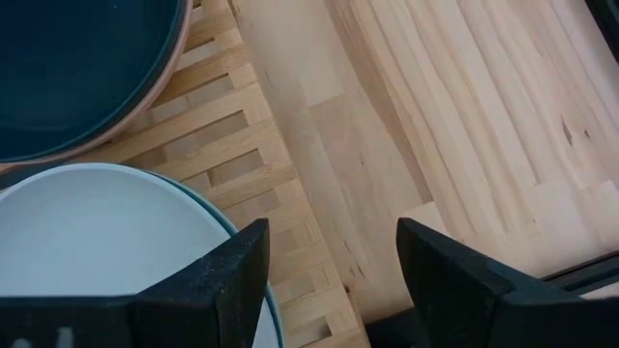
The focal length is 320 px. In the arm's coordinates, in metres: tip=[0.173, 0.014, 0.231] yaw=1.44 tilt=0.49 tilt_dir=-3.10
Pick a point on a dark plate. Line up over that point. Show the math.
Dark plate: at (87, 48)
Spot straight below the gripper: (337, 221)
Gap right in the picture ≈ -0.143 m
Gap up in the picture ≈ 0.100 m
Picture right, in the arm's axes = (cos(yaw), sin(yaw)) = (cos(1.44), sin(1.44)) = (0.130, 0.991)
Picture up, in the arm's axes = (-sin(yaw), cos(yaw)) = (-0.991, 0.130)
Move = gap right * picture right + gap up * picture up = -0.143 * (0.130, 0.991) + 0.100 * (-0.991, 0.130) = (-0.118, -0.129) m
New position = tip + move = (0.173, 0.014) + (-0.118, -0.129) = (0.055, -0.115) m
Length of the move = sqrt((-0.118)^2 + (-0.129)^2) = 0.175 m
Already lined up (within 0.02 m)? 0.175 >= 0.02, so no
